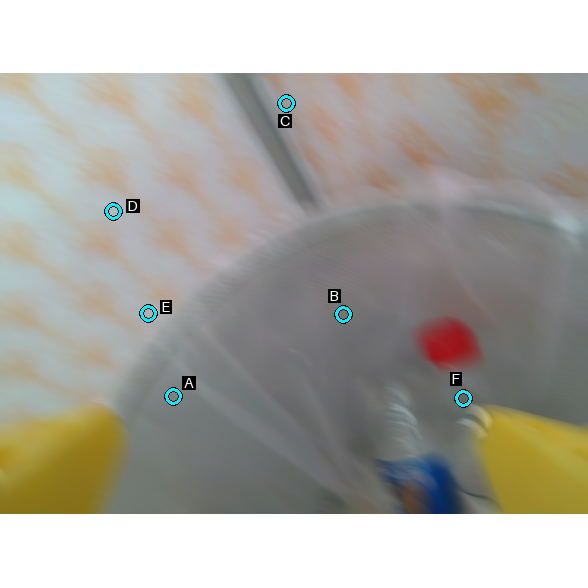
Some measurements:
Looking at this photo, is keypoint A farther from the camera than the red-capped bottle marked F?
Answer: No
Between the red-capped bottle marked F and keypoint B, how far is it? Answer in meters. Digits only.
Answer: 0.098
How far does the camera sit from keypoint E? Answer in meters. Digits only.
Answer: 0.571
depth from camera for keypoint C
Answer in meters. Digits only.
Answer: 0.443
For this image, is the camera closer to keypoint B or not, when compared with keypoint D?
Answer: Yes
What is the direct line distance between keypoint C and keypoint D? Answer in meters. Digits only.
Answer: 0.264
